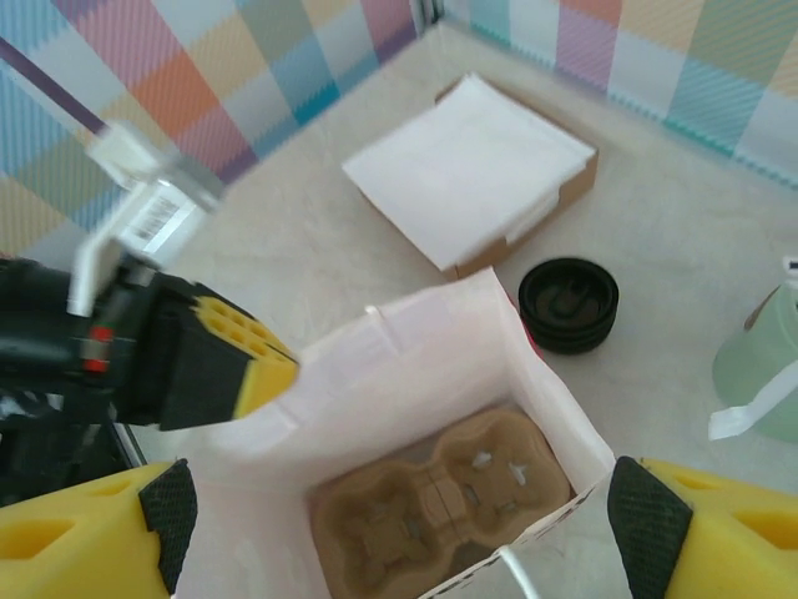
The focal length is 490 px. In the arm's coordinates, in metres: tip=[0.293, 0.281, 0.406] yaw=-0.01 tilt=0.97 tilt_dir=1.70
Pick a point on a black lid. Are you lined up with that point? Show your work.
Black lid: pixel (566, 293)
Spot straight below the gripper: (482, 545)
Error right in the image: about 0.100 m
Error up in the image: about 0.222 m
Image right, in the arm's axes = (cos(yaw), sin(yaw)) = (cos(-0.01), sin(-0.01)) = (1.000, -0.010)
Image up, in the arm's axes = (-sin(yaw), cos(yaw)) = (0.010, 1.000)
Move = error right * image right + error up * image up = 0.100 * (1.000, -0.010) + 0.222 * (0.010, 1.000) = (0.102, 0.221) m
Target = tip + move = (0.293, 0.281) + (0.102, 0.221) = (0.395, 0.502) m
Distance to move = sqrt(0.102^2 + 0.221^2) = 0.243 m
Lined up (within 0.02 m)? 0.243 >= 0.02, so no
